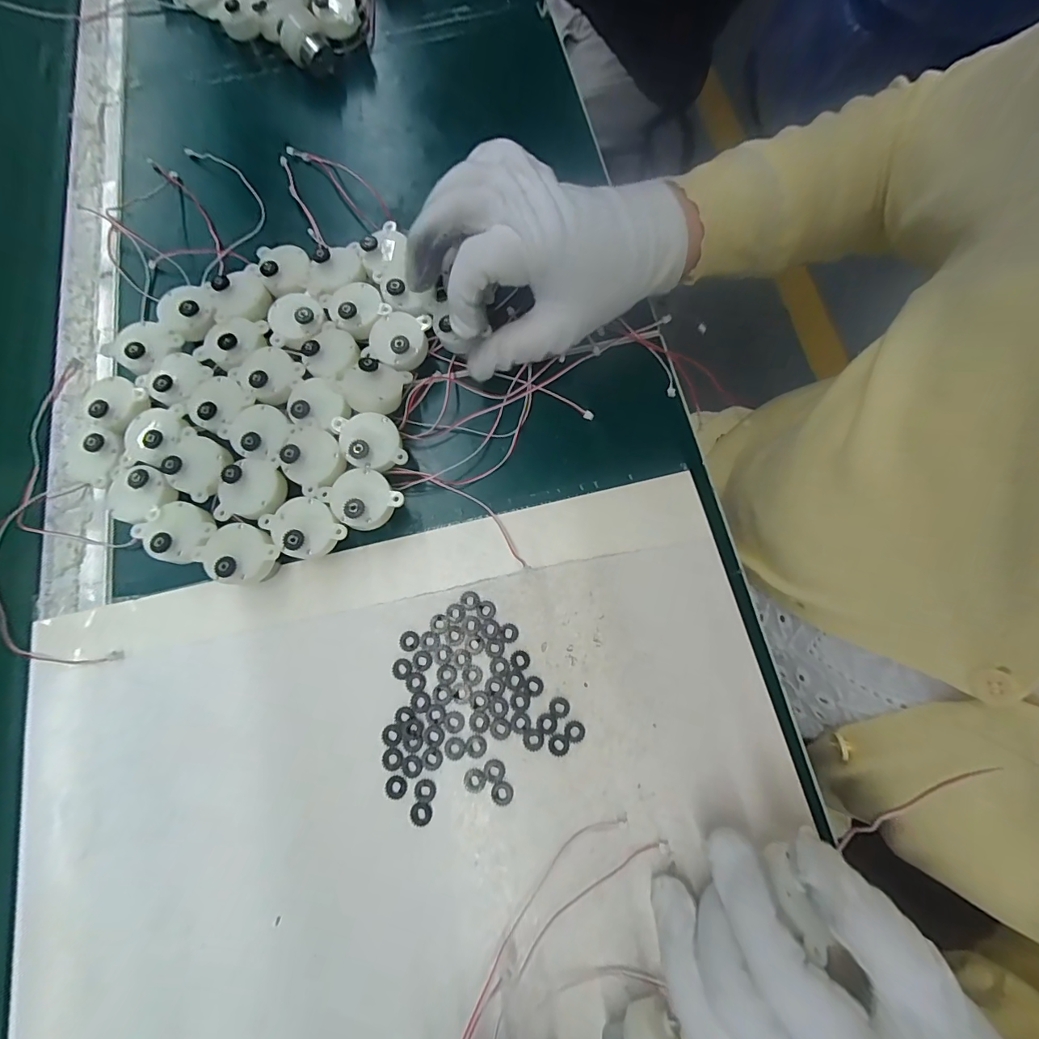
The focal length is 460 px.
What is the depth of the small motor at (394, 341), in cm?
26.9
